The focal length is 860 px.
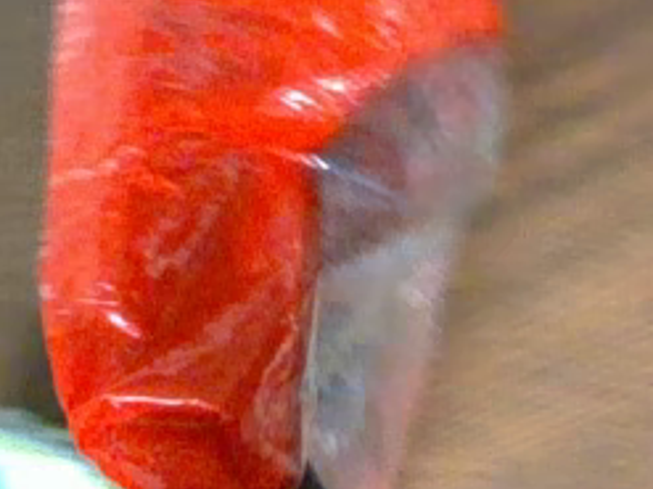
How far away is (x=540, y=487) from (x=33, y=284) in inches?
4.93

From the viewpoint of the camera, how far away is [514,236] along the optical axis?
16.5cm

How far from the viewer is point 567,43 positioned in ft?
0.539

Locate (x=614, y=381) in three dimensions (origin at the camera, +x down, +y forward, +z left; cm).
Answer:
(2.4, 15.7, -5.0)

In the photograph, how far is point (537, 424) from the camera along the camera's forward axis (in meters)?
0.161

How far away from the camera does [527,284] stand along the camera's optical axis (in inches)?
6.44

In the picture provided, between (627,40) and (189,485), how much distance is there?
0.399ft

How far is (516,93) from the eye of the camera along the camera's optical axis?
167 mm

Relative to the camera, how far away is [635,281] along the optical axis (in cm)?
15.7

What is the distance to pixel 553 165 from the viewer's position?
6.43 inches

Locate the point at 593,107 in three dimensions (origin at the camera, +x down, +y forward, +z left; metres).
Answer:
(-0.025, 0.162, -0.049)

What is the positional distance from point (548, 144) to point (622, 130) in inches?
0.51

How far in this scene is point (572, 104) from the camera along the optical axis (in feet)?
0.535

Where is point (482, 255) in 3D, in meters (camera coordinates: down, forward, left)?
(0.002, 0.167, -0.029)

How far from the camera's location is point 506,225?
0.166 metres
